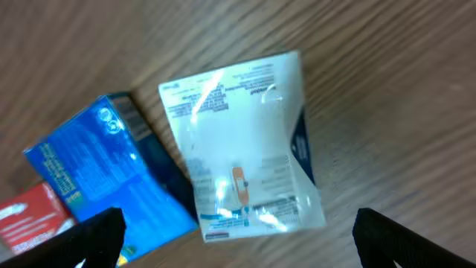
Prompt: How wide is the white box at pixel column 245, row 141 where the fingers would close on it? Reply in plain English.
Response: 7.4 centimeters

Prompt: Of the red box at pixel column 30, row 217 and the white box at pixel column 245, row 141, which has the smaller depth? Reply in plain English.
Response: The white box.

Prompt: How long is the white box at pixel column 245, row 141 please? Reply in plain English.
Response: My estimate is 10.7 centimeters.

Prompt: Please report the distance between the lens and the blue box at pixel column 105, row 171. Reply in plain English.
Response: Around 16.7 centimeters.

